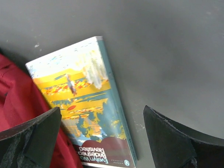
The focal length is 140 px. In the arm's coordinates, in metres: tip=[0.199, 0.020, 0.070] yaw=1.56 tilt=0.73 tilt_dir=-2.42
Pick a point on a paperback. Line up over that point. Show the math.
Paperback: pixel (87, 99)
Where the gripper would land: (124, 91)
Offset right in the picture ~ -0.043 m
Offset up in the picture ~ -0.011 m
Picture right, in the arm's axes = (cos(yaw), sin(yaw)) = (cos(1.56), sin(1.56)) = (0.011, 1.000)
Picture up, in the arm's axes = (-sin(yaw), cos(yaw)) = (-1.000, 0.011)
Move = offset right * picture right + offset up * picture up = -0.043 * (0.011, 1.000) + (-0.011) * (-1.000, 0.011) = (0.011, -0.043) m
New position = tip + move = (0.199, 0.020) + (0.011, -0.043) = (0.210, -0.023) m
Length of the move = sqrt(0.011**2 + (-0.043)**2) = 0.044 m
Lined up before the move (within 0.02 m)? 0.044 >= 0.02, so no
